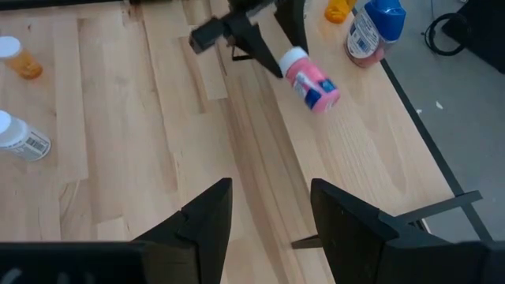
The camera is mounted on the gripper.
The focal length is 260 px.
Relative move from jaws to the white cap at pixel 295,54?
Right by 42 millimetres, up by 49 millimetres and forward by 226 millimetres.

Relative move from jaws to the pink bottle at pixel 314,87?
Right by 60 millimetres, up by 15 millimetres and forward by 195 millimetres.

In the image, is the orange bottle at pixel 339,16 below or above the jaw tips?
Above.

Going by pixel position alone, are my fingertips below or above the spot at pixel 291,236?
Above.

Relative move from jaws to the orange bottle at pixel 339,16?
Right by 138 millimetres, up by 107 millimetres and forward by 384 millimetres.

